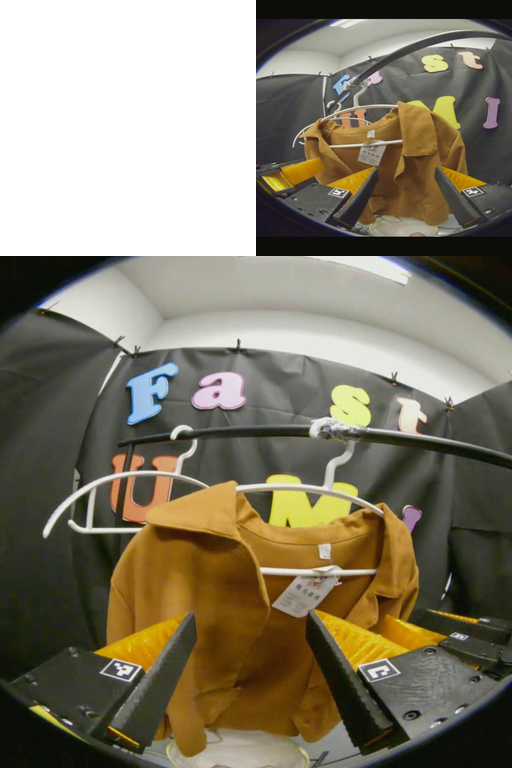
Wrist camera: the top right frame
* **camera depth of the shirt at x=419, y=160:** 7.6 inches.
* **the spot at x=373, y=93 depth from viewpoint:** 30.4 inches.
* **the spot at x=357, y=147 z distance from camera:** 9.0 inches.
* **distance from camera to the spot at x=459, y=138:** 7.2 inches.
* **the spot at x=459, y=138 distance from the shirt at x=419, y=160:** 4.0 inches.
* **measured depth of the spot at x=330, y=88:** 32.1 inches.
